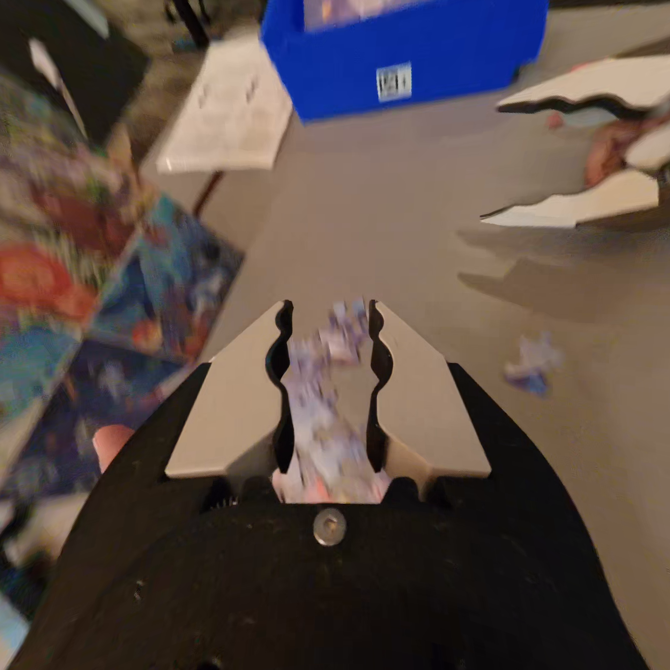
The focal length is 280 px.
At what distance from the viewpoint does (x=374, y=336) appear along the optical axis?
128 mm

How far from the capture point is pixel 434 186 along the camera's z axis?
1.053ft

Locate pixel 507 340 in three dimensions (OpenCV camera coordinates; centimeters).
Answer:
(15.7, 0.5, 25.5)

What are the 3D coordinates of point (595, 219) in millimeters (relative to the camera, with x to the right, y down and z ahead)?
(181, -80, 195)

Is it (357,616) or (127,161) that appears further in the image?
(127,161)

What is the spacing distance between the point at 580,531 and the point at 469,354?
0.729ft

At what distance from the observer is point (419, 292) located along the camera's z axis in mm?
290

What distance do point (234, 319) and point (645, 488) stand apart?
1.287 ft

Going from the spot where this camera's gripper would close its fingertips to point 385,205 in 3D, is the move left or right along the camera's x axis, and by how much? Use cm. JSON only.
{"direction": "right", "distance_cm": 6.0}

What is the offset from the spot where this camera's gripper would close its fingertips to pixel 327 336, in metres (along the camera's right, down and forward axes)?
(-0.008, 0.016, 0.148)

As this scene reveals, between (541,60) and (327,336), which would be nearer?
(327,336)

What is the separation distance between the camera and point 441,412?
7.7 centimetres

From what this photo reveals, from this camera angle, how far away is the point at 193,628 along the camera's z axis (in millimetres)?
39

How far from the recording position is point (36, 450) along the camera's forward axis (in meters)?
0.231

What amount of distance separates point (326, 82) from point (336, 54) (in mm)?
34

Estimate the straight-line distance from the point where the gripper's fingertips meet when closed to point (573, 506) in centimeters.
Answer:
11.8

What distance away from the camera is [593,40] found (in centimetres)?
32.2

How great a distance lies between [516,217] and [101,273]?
1.147 feet

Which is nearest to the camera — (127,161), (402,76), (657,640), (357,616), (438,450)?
(357,616)

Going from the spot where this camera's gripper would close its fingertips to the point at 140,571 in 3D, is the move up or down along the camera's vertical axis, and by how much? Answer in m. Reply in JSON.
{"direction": "down", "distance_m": 0.052}

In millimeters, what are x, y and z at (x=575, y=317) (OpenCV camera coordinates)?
(212, -16, 247)

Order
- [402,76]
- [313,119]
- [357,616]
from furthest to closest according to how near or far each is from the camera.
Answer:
1. [313,119]
2. [402,76]
3. [357,616]

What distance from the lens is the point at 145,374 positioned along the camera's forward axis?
0.289 m

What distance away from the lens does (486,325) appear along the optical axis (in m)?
0.264

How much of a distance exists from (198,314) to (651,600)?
441mm

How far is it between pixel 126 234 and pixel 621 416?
44.2cm

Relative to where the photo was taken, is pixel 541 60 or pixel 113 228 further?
pixel 541 60
